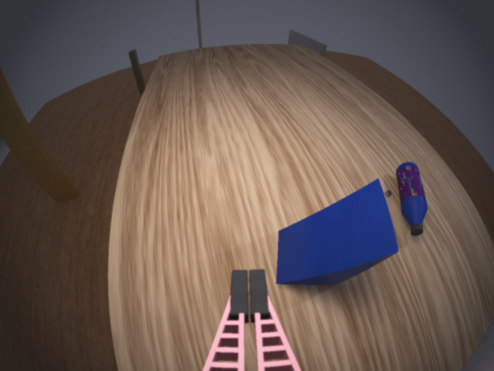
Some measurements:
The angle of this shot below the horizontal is 53°.
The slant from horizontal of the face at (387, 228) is 57°.
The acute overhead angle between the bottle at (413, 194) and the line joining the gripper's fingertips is 67°.
